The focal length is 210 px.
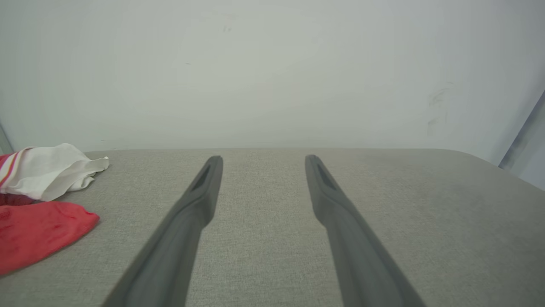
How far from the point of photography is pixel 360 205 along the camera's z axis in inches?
12.28

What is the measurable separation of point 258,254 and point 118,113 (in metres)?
0.59

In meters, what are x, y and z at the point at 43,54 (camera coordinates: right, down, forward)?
(-0.578, -0.233, 0.485)

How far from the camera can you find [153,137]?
2.041ft

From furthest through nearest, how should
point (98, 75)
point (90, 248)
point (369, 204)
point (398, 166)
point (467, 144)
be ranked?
1. point (467, 144)
2. point (98, 75)
3. point (398, 166)
4. point (369, 204)
5. point (90, 248)

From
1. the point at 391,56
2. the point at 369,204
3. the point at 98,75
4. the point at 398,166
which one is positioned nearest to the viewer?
the point at 369,204

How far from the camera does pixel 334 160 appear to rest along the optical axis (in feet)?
1.45

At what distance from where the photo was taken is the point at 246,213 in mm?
278

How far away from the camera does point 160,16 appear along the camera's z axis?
19.46 inches

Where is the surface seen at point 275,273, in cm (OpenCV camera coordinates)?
(0.4, 13.1, 21.1)

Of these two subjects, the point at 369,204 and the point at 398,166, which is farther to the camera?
the point at 398,166

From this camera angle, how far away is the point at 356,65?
2.031 ft

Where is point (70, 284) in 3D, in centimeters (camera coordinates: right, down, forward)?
(-19.1, 13.1, 18.2)

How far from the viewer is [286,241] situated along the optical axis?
245 mm

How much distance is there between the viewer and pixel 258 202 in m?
0.30

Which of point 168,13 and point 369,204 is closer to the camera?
point 369,204

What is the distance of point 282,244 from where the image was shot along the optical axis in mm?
241

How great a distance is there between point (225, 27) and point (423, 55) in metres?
0.61

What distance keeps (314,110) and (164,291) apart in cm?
64.9

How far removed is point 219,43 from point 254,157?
1.072ft

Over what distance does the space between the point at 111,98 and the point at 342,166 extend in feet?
2.05

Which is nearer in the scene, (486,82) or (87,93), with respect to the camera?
(87,93)

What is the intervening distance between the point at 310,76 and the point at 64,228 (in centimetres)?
60.6
